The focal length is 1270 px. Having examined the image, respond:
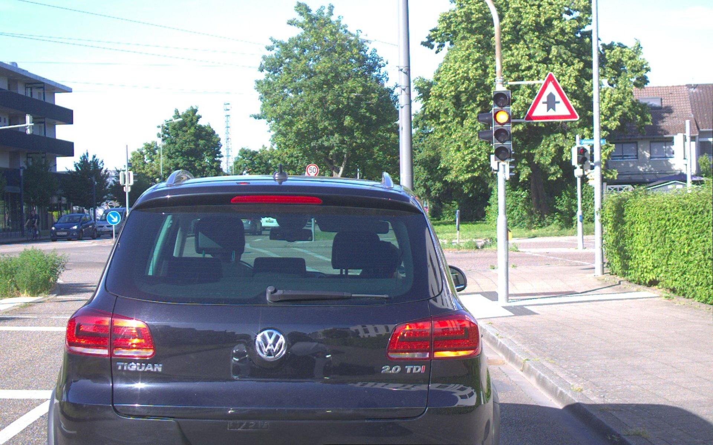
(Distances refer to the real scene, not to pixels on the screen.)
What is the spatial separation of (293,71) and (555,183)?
67.4 feet

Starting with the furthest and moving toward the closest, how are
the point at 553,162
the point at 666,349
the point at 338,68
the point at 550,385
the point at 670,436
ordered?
1. the point at 338,68
2. the point at 553,162
3. the point at 666,349
4. the point at 550,385
5. the point at 670,436

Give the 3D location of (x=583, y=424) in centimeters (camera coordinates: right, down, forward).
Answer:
(167, 150, 928)

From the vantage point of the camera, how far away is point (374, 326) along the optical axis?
4.78 meters

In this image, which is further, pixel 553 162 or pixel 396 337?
pixel 553 162

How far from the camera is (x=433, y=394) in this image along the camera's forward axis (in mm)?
4749

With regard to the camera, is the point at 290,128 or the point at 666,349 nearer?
the point at 666,349

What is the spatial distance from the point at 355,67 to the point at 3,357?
54.4 m

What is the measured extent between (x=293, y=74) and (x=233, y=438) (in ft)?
210

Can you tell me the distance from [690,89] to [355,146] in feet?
72.4

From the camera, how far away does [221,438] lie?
15.7 ft

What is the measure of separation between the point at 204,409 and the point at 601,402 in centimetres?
541

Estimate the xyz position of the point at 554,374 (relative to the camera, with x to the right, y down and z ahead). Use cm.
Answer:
(177, 137, 1121)

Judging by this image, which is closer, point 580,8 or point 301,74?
point 580,8

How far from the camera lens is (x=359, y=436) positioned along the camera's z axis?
4658 millimetres

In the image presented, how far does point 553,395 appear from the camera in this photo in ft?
35.1

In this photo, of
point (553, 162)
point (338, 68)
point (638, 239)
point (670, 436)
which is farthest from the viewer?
point (338, 68)

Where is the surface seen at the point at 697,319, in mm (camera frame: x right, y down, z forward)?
(4235, 1240, 15688)

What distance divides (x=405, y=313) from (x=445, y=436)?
0.49 metres

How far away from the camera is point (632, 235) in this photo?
2166 cm

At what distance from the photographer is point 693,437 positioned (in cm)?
793

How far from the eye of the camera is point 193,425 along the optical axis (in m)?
4.68

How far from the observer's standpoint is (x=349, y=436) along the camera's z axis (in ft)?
15.3
